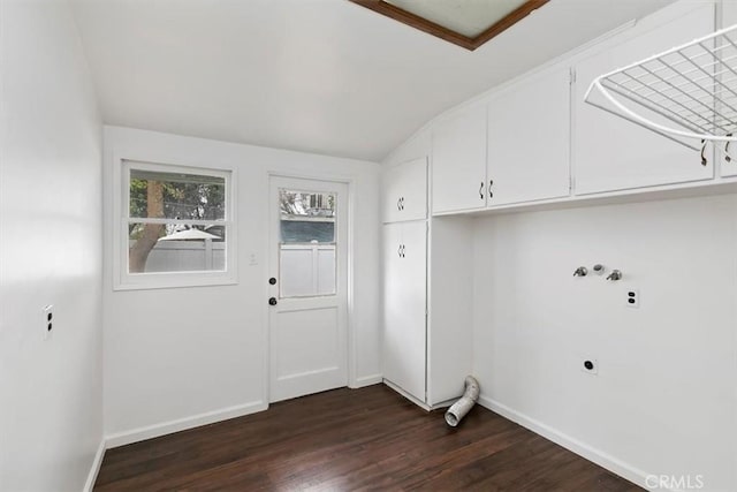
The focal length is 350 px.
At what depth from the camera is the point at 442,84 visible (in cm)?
244

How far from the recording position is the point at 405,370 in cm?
321

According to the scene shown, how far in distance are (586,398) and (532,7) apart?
231 centimetres

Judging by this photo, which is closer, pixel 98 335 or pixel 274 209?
pixel 98 335

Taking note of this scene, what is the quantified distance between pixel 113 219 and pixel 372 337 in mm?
2394

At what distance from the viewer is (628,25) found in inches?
67.9

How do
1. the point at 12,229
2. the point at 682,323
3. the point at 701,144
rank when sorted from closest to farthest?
the point at 12,229
the point at 701,144
the point at 682,323

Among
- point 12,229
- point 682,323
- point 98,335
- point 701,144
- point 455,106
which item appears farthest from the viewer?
point 455,106

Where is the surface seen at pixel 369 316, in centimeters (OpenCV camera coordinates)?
(1, 70, 355)

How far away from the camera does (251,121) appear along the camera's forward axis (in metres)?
2.68

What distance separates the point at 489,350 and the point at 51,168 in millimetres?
3018

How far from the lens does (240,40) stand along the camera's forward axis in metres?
1.92

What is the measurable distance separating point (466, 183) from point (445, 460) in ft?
6.18

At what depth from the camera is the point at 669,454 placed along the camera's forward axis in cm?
193

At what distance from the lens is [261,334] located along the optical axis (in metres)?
3.02

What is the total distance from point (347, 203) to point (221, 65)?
1.68 meters

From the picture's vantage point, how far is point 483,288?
3039mm

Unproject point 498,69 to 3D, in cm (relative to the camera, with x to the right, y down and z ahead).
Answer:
(82, -111, 223)

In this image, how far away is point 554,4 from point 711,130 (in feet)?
3.06

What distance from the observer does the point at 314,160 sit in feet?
10.7

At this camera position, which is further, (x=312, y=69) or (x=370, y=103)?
(x=370, y=103)

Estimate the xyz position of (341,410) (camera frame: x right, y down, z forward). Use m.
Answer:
(-0.23, 1.39, 2.99)

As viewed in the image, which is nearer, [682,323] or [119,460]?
[682,323]
